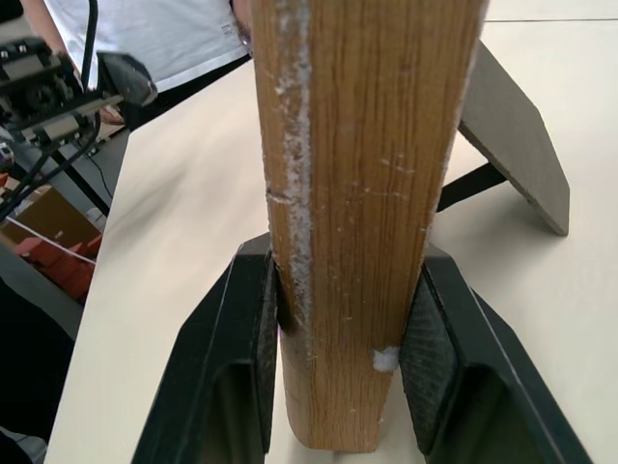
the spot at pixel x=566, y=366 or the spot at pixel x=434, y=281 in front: The spot at pixel x=434, y=281
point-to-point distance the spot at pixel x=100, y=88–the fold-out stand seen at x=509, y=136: 25.5 centimetres
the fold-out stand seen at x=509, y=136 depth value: 12.0 centimetres
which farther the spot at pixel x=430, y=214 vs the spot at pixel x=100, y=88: The spot at pixel x=100, y=88
